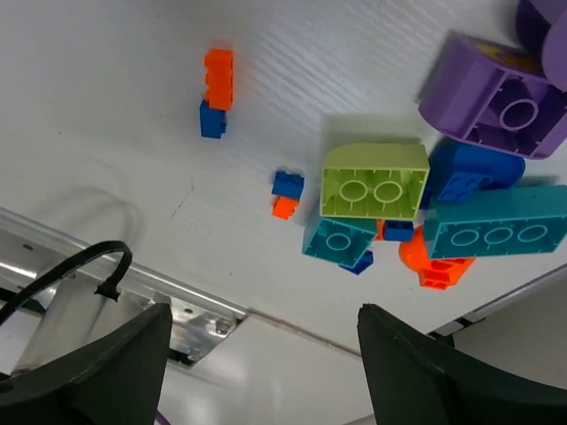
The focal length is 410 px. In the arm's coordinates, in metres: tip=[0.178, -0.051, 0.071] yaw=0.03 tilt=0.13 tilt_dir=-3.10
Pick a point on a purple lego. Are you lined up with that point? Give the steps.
Purple lego: at (490, 97)
Where the gripper would land: (286, 161)
Gap right in the picture ≈ 0.077 m
Gap up in the picture ≈ 0.053 m
Picture right, in the arm's axes = (cos(yaw), sin(yaw)) = (cos(0.03), sin(0.03)) = (1.000, 0.030)
Picture up, in the arm's axes = (-sin(yaw), cos(yaw)) = (-0.030, 1.000)
Move = gap right × picture right + gap up × picture up = 0.077 × (1.000, 0.030) + 0.053 × (-0.030, 1.000) = (0.075, 0.055) m
Goal = tip + move = (0.178, -0.051) + (0.075, 0.055) = (0.253, 0.004) m
Length of the move = √(0.075² + 0.055²) = 0.093 m
Lined up (within 0.02 m)? 0.093 ≥ 0.02, so no
